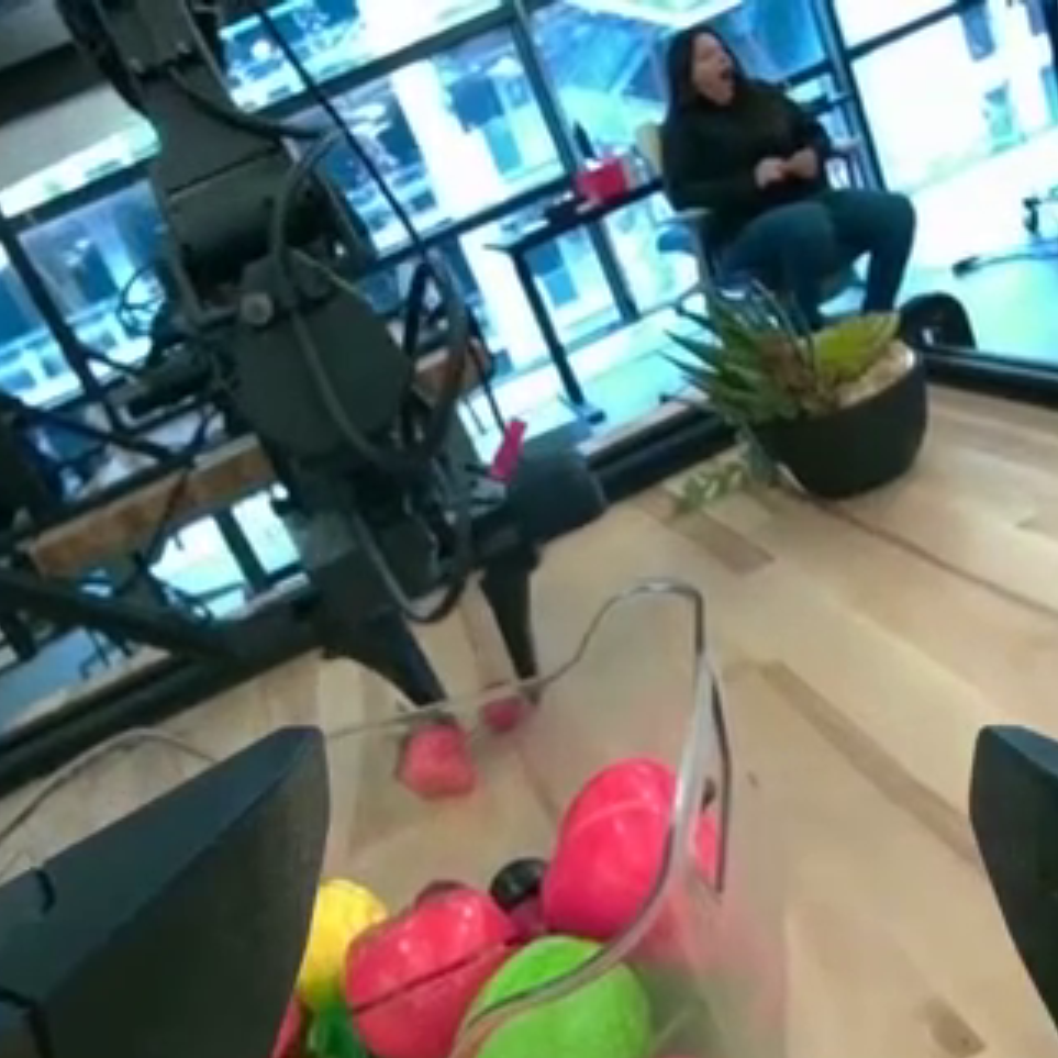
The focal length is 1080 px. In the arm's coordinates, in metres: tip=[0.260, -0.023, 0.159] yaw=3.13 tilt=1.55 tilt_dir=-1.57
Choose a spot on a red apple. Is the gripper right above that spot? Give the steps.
Red apple: at (426, 957)
Going straight down, the gripper lands: below the picture
Gap right in the picture ≈ -0.107 m
Gap up in the picture ≈ 0.150 m
Picture right, in the arm's axes = (cos(yaw), sin(yaw)) = (cos(3.13), sin(3.13)) = (-1.000, 0.012)
Picture up, in the arm's axes = (-sin(yaw), cos(yaw)) = (-0.012, -1.000)
Move = gap right × picture right + gap up × picture up = -0.107 × (-1.000, 0.012) + 0.150 × (-0.012, -1.000) = (0.105, -0.151) m
Target = tip + move = (0.260, -0.023) + (0.105, -0.151) = (0.365, -0.174) m
Distance to move = √(0.105² + (-0.151)²) = 0.184 m
Lined up (within 0.02 m)? 0.184 ≥ 0.02, so no
